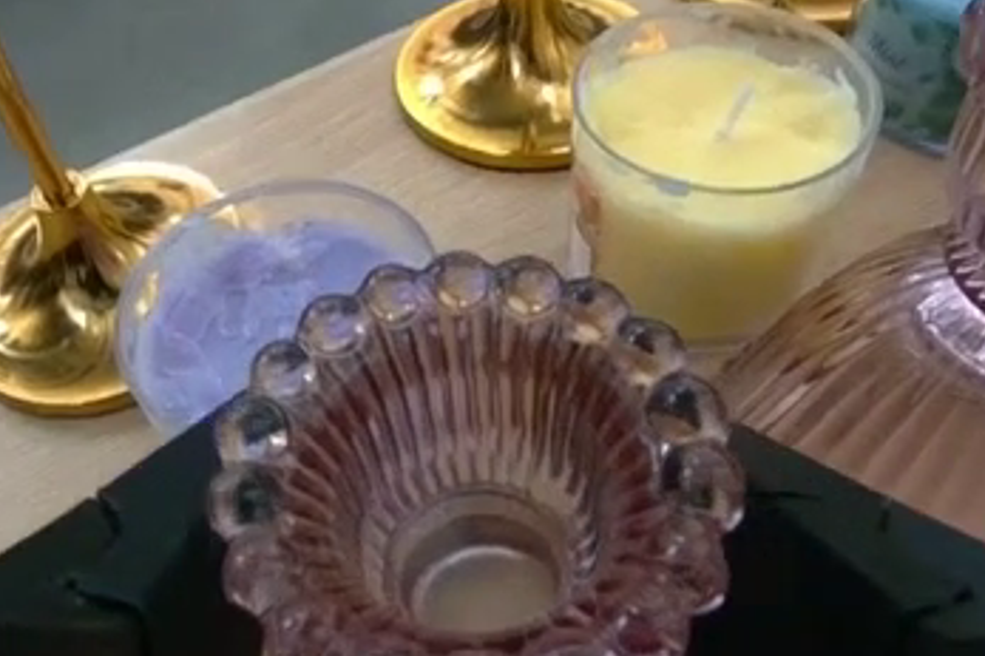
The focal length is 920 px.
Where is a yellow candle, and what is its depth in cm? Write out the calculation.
Position in the image: (719, 143)
Edge pixels: (578, 149), (821, 226)
Size in the image = √((821 - 578)² + (226 - 149)²) = 255 px
Physical size ≈ 4.3 cm
Distance from the camera = focal length × physical size / size in the image = 920 × 4.3 / 255 = 15.5 cm
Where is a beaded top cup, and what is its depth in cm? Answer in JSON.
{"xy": [478, 489], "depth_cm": 8.6}
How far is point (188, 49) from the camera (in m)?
1.999
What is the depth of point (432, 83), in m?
0.229
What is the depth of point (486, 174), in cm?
21.6
